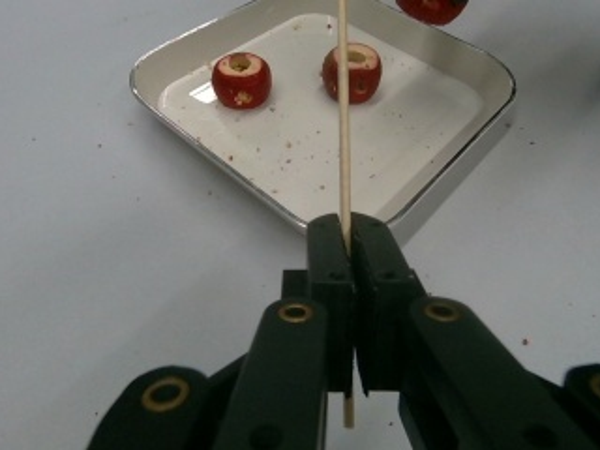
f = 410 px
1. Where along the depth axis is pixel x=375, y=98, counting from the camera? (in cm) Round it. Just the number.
21
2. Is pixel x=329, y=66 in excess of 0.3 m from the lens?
no
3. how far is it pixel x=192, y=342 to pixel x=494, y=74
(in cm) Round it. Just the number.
20
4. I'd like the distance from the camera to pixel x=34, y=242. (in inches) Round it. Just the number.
6
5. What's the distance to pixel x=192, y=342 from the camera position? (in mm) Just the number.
141
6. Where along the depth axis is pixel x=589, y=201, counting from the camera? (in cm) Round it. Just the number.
18
